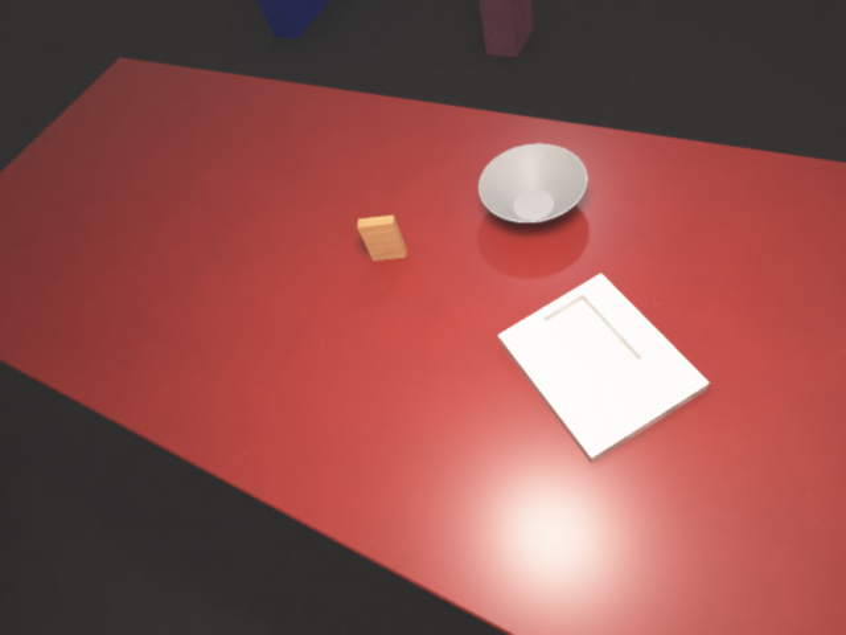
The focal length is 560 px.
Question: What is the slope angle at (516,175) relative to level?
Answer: 47 deg.

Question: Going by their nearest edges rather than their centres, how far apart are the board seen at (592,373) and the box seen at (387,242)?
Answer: 16.3 centimetres.

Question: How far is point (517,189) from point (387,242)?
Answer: 17.0 centimetres.

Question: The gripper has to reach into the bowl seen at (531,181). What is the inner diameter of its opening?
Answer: 11.6 centimetres.

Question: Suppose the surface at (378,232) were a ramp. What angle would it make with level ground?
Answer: 89 deg.

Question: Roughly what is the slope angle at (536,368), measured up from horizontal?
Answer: 1 deg.

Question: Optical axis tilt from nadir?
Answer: 34 deg.

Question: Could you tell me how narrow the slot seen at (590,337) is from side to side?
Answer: 4.9 centimetres.

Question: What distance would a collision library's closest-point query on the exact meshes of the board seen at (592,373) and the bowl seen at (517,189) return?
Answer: 7.6 centimetres.

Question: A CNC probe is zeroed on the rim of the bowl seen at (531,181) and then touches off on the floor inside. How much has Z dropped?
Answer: 3.9 centimetres.

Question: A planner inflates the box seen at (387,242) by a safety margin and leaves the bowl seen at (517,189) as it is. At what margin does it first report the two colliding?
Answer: 9.9 centimetres.

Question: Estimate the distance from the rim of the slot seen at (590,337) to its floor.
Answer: 1.1 centimetres.

